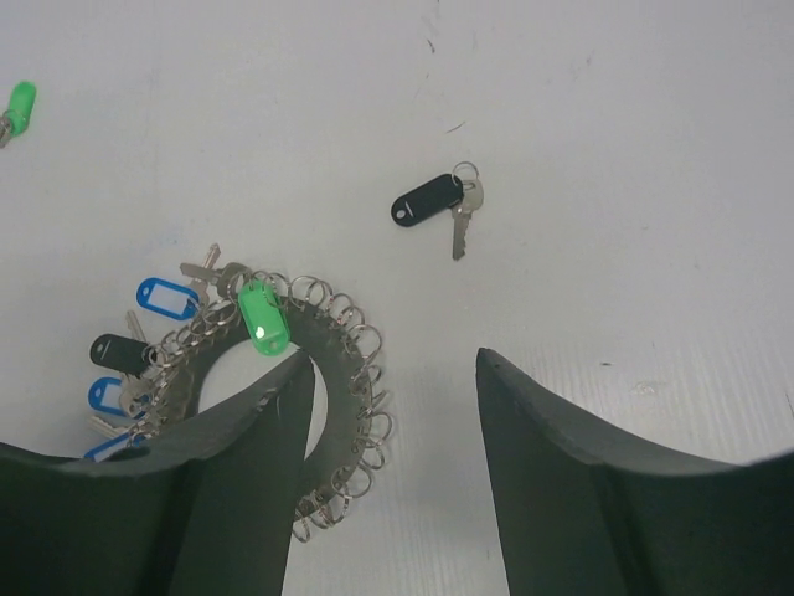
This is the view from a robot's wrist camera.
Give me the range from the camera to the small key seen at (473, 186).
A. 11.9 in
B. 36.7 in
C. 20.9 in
A

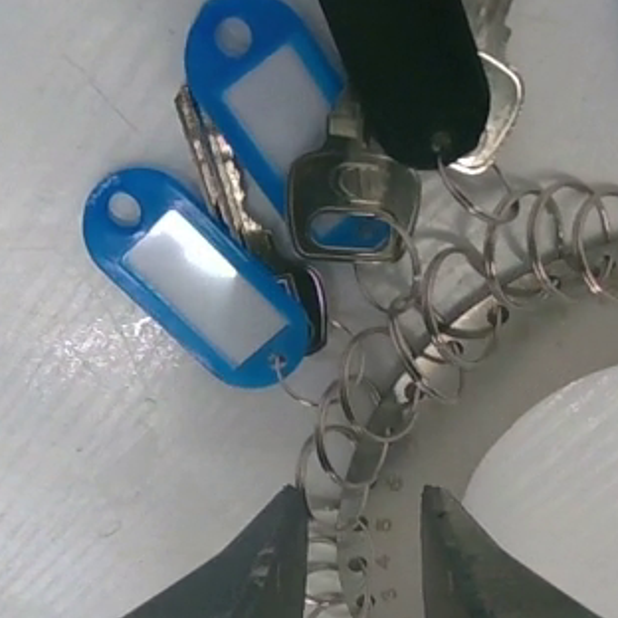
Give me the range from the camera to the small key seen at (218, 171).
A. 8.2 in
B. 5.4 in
B

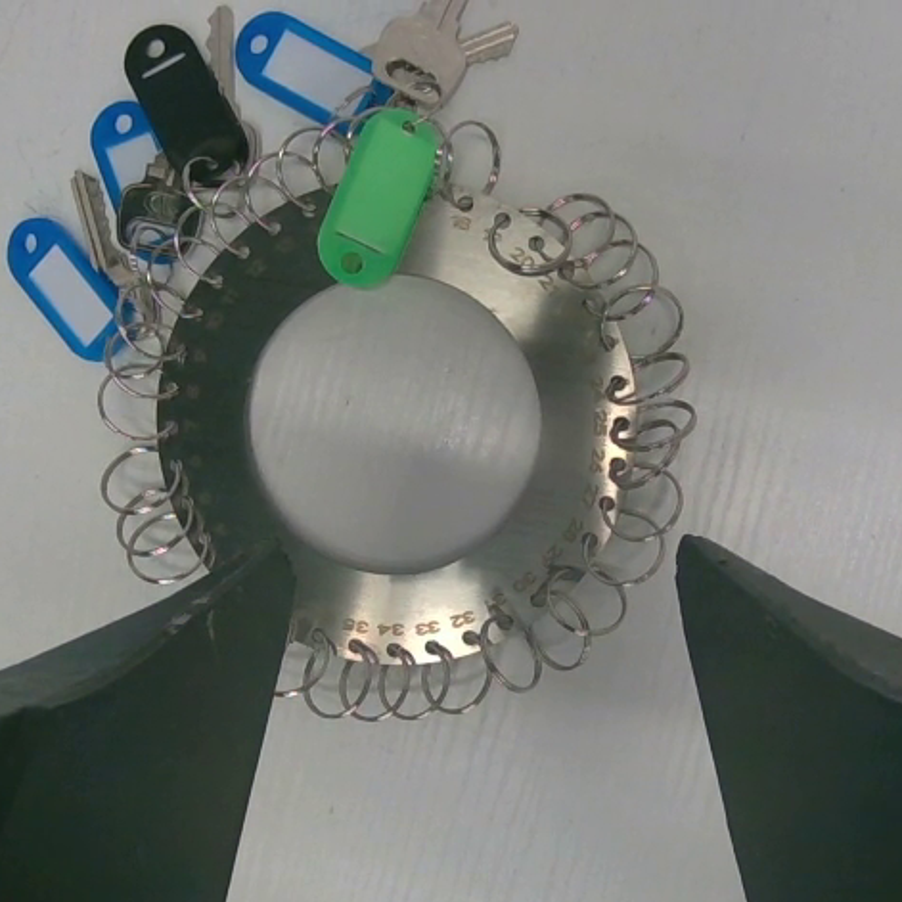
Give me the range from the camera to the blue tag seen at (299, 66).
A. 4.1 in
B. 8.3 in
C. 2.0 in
B

